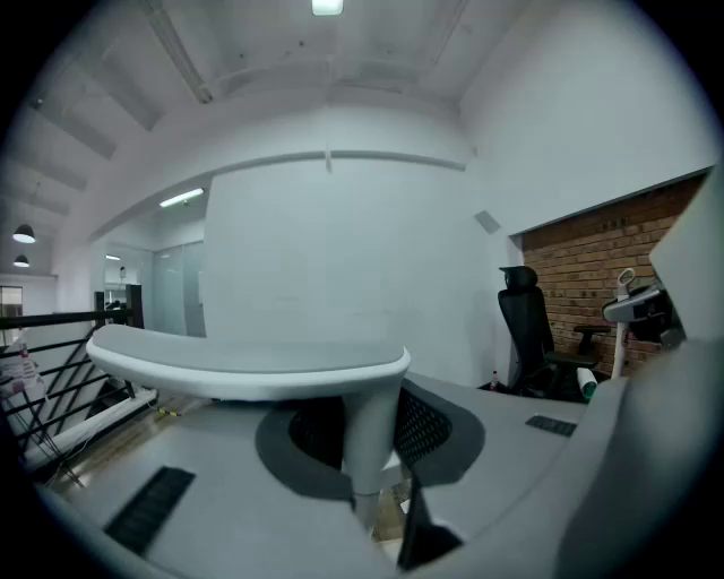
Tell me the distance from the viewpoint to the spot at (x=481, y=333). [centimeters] 124.0 cm or so.
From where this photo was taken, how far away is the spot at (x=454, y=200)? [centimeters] 126.4 cm, roughly.
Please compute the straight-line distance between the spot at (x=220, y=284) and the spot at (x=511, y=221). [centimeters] Best guess: 228.4 cm.
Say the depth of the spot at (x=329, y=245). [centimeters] It's roughly 113.3 cm from the lens.
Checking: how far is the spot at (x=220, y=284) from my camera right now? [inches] Estimated at 40.6 in.
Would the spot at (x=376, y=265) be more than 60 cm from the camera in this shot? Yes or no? yes
